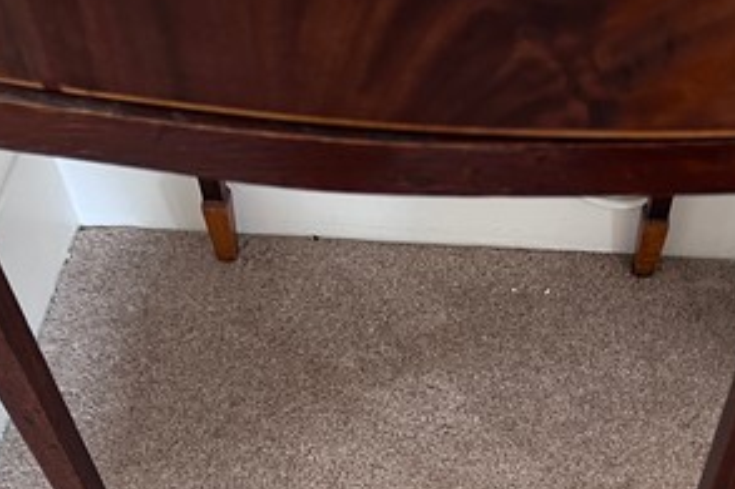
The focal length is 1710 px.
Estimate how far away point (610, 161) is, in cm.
65.8
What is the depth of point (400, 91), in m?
0.637
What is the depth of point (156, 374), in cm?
119.6
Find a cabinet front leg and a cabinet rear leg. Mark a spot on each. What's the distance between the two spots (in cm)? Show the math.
Cabinet front leg: pixel (23, 377), depth ≈ 80.8 cm
Cabinet rear leg: pixel (219, 219), depth ≈ 123.5 cm
Offset across the image ≈ 11.7 cm
Depth offset = 123.5 − 80.8 = 42.7 cm
Total distance = √(offset across the image² + depth offset²) = √(11.7² + 42.7²) = 44.3 cm
